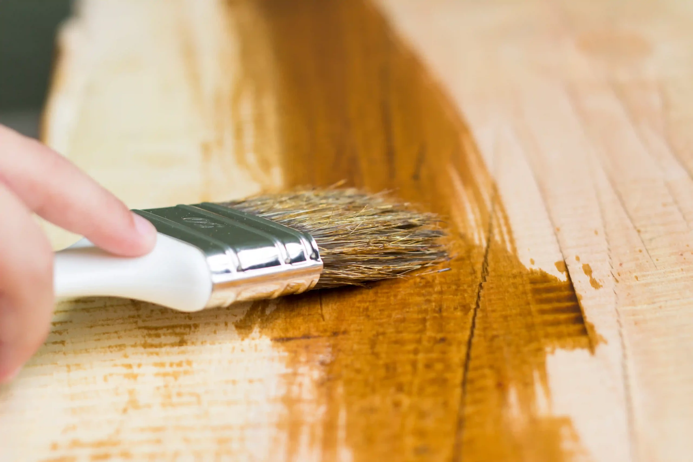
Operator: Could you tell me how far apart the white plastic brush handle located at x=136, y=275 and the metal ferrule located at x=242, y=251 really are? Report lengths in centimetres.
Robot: 3 cm.
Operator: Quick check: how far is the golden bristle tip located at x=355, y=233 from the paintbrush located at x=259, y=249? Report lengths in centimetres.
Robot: 4 cm.
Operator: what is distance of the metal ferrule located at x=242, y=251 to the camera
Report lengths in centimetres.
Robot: 29 cm.
